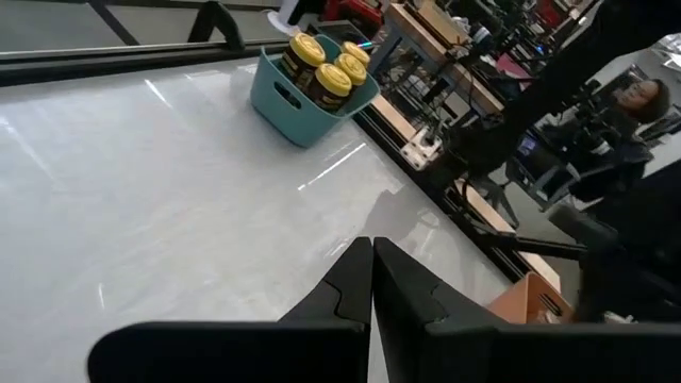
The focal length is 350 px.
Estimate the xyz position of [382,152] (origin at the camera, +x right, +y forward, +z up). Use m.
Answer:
(0.072, 0.623, 0.076)

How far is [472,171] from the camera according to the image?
59.0 cm

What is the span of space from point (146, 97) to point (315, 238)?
0.25 meters

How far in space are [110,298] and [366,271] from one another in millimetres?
258

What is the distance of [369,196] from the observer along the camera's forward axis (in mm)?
521

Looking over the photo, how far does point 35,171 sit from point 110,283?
0.11m

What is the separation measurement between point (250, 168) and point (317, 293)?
14.47 inches

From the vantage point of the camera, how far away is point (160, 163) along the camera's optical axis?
1.143 ft

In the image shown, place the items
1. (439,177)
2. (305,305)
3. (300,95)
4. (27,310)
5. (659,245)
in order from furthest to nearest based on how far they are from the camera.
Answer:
(439,177)
(300,95)
(659,245)
(27,310)
(305,305)

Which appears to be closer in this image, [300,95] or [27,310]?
[27,310]

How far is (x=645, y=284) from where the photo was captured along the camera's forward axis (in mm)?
262

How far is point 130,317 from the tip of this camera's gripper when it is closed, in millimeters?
234

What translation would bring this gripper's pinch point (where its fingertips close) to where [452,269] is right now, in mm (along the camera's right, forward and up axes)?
(160, 423, -97)

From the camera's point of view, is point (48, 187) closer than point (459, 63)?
Yes

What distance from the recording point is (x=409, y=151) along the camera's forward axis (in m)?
0.64

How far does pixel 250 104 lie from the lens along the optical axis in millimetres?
488

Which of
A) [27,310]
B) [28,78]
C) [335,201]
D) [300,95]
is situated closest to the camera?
[27,310]

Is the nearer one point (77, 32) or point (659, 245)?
point (659, 245)

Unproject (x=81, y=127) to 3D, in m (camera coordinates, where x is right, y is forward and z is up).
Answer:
(-0.247, 0.323, 0.064)

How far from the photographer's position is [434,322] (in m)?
0.06

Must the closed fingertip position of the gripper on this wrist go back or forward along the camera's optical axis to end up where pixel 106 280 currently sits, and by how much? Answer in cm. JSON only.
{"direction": "forward", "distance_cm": 15.1}

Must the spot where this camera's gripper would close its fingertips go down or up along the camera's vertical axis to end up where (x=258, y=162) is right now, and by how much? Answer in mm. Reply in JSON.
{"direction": "up", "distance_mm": 60}

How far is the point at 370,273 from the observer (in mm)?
79

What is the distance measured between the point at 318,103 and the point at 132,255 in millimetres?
276

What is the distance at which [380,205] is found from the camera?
0.52 meters

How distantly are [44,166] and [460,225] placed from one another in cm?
57.3

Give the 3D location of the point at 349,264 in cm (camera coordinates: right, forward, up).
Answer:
(0.2, 8.3, -1.7)
